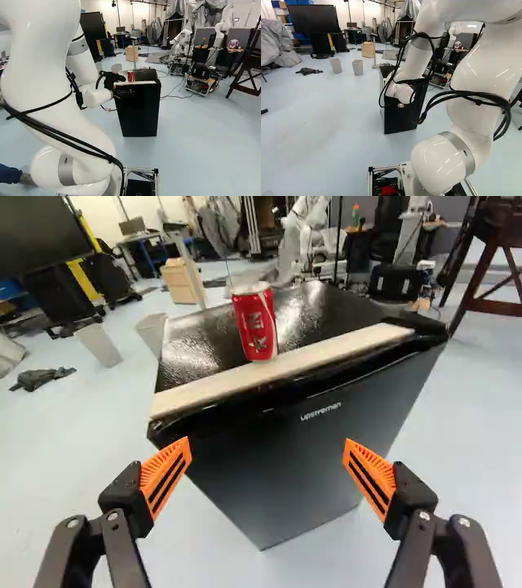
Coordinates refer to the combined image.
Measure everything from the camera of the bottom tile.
(1) What's the z-distance of the fridge door at [286, 441] from the camera, in cm?
Solution: 33.4 centimetres
(2) How far off is the fridge door at [286, 441] from the can at [255, 322], in cm?
Solution: 19.4 centimetres
(3) Give me a length estimate for the can at [255, 322]. Use cm.
Solution: 10.2 centimetres
(4) Would the can at [255, 322] make it through a 2 centimetres-wide passage?
Solution: no
